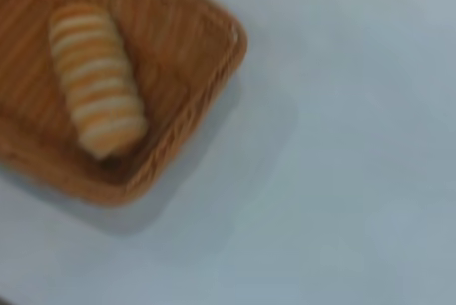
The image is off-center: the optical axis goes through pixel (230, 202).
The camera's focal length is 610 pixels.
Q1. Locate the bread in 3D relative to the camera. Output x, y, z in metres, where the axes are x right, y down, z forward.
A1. (-0.116, -0.114, 0.514)

